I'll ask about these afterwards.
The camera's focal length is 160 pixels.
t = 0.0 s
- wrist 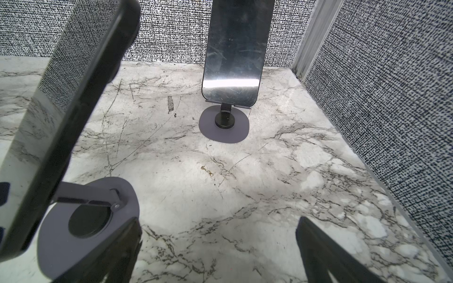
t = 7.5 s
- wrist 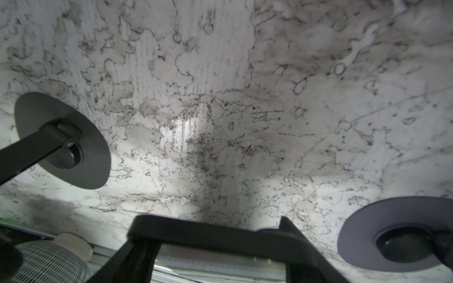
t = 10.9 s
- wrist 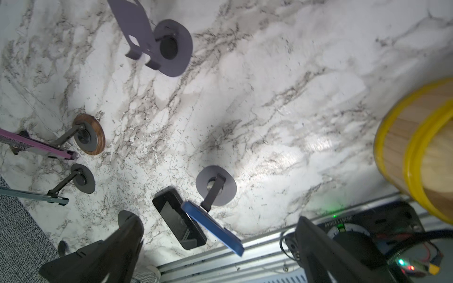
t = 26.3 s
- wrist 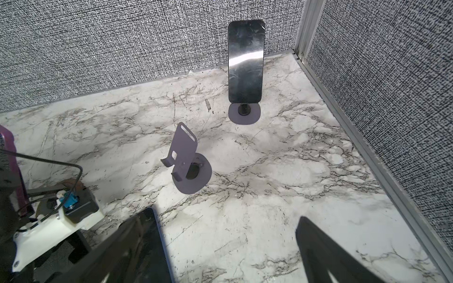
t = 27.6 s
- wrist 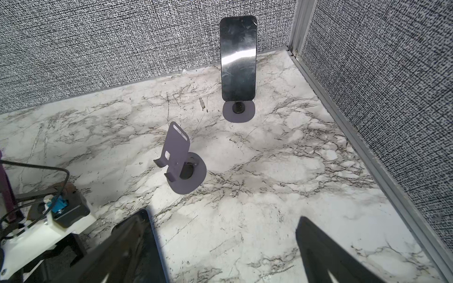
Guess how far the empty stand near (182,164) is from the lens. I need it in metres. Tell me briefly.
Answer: It's 0.267 meters away.
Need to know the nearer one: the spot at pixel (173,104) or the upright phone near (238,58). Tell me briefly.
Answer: The nearer one is the upright phone near (238,58).
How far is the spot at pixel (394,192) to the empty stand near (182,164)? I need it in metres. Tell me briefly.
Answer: approx 0.391 meters
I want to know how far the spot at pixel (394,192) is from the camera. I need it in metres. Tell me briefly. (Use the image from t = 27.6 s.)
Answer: Its depth is about 0.294 meters.
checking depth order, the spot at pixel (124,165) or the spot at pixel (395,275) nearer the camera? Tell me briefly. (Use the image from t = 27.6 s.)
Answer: Looks like the spot at pixel (395,275).
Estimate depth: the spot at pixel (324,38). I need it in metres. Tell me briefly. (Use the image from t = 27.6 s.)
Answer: 0.435 meters from the camera.
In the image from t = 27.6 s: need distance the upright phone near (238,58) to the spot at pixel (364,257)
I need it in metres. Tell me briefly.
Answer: 0.374 meters
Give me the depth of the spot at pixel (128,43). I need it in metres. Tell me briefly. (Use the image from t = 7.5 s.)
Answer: 0.093 meters or so.
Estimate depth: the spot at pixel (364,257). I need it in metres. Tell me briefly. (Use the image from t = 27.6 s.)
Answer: Roughly 0.237 meters from the viewpoint.
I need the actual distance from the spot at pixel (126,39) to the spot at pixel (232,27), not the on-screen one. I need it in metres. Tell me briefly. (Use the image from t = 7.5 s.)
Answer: Roughly 0.062 meters in a straight line.
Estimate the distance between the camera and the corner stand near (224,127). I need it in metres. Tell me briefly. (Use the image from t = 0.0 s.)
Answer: 0.254 meters from the camera.
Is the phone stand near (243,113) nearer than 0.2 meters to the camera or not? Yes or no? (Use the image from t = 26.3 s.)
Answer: No.
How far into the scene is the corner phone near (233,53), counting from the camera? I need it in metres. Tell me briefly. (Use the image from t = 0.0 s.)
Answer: The camera is 0.193 meters from the corner phone near (233,53).
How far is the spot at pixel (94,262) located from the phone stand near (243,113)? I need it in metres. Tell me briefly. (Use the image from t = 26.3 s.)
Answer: Roughly 0.377 meters.
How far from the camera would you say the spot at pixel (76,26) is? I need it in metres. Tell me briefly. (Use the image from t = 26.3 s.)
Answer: The depth is 0.405 meters.
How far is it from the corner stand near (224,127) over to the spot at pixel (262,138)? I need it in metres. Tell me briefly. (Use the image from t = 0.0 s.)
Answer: Somewhere around 0.063 meters.
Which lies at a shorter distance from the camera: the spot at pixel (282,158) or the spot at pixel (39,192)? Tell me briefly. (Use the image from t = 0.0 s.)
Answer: the spot at pixel (39,192)
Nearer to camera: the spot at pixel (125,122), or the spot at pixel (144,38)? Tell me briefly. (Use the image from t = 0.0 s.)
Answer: That would be the spot at pixel (125,122).
